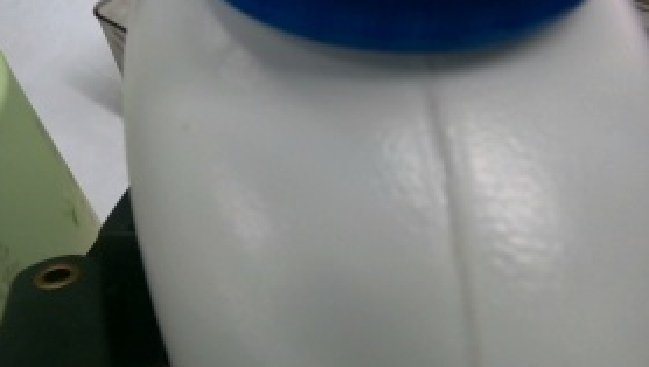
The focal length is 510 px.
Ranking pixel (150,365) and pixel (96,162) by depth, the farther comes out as pixel (96,162).
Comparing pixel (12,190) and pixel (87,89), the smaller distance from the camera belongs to pixel (12,190).
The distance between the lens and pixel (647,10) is 146.3 cm.
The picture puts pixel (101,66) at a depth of 40.0 cm.
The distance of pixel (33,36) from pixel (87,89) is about 9.3 cm.
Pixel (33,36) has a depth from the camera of 41.9 cm.
